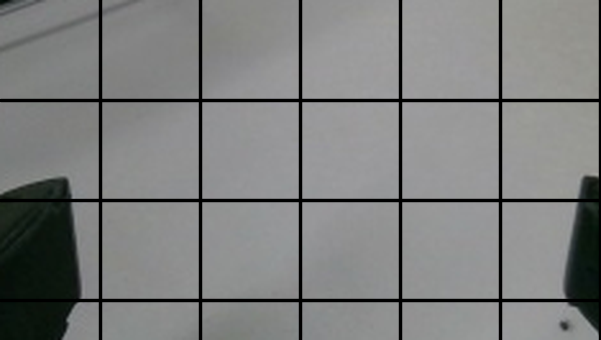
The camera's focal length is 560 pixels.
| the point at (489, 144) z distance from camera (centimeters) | 19.7 |
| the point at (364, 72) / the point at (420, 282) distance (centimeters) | 8.6 |
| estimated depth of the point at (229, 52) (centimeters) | 21.0 |
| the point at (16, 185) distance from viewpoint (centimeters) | 16.3 |
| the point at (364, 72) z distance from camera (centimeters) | 21.2 |
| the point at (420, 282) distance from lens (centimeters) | 16.1 |
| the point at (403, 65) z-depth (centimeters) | 21.8 |
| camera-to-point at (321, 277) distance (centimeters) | 15.8 |
